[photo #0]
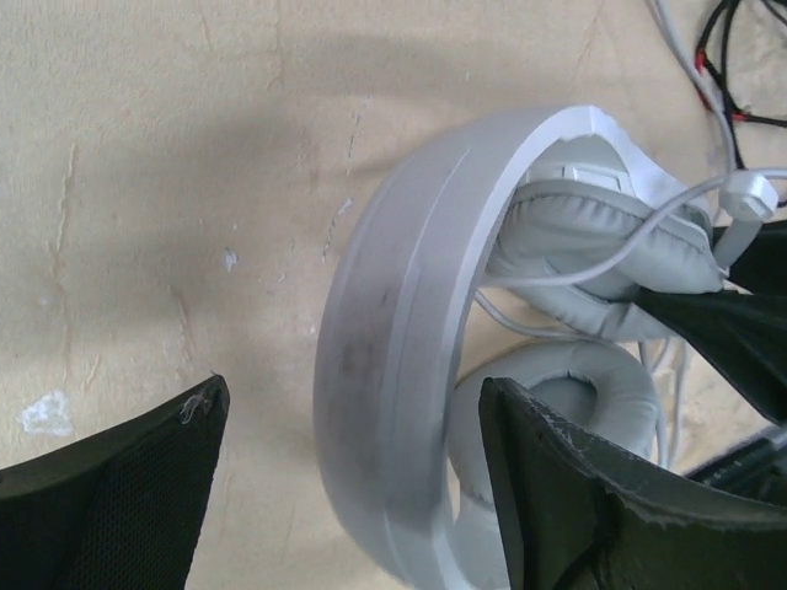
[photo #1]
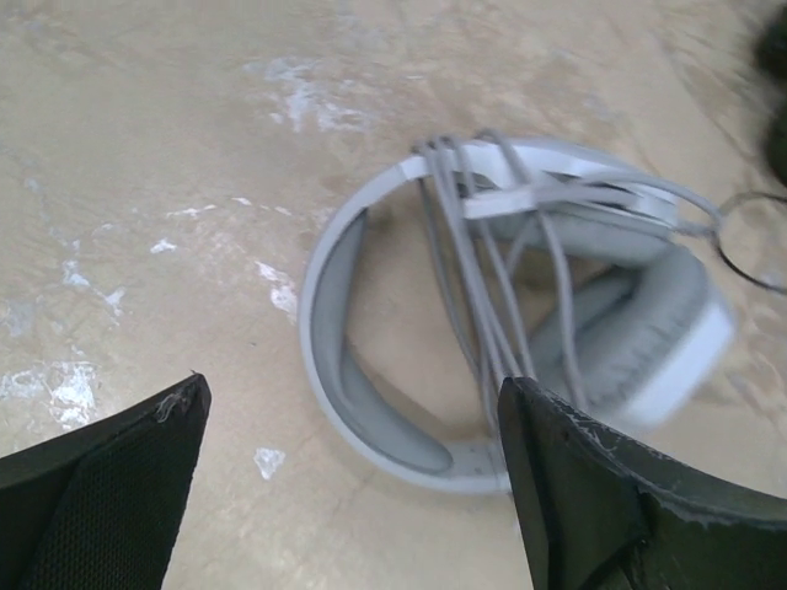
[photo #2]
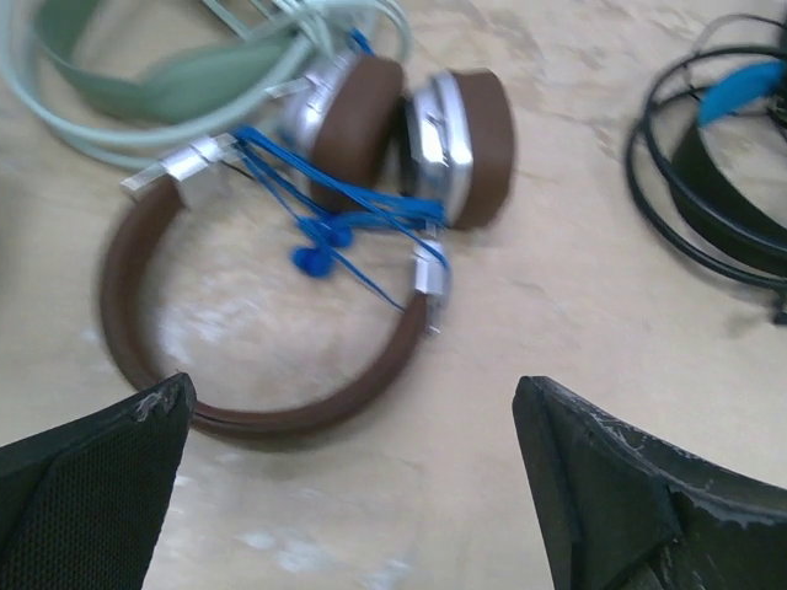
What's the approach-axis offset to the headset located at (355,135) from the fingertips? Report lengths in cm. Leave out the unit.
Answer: 13.2
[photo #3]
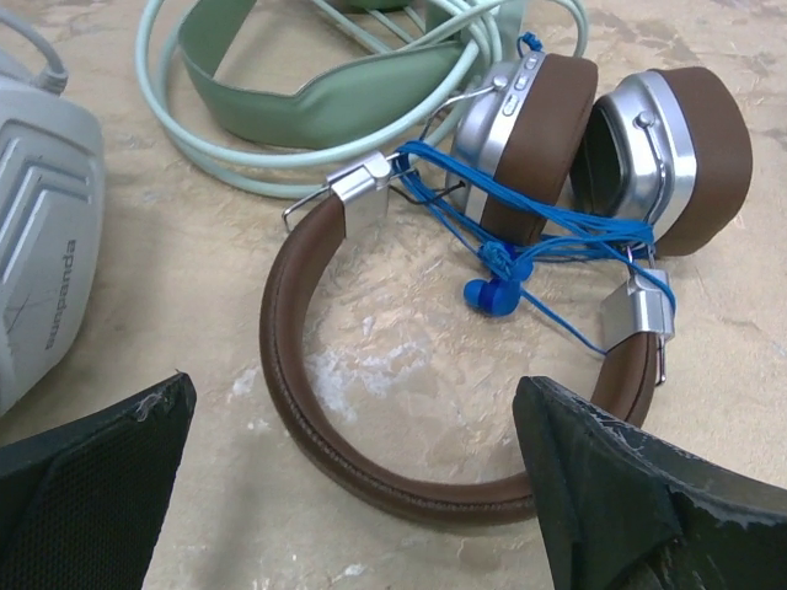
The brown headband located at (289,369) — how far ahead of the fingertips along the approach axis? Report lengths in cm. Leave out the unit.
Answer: 2.1
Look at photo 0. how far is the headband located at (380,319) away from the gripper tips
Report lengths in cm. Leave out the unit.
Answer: 2.4
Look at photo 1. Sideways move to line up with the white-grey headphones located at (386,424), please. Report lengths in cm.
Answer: right 0.5
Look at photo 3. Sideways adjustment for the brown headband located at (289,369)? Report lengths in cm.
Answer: left 2.7
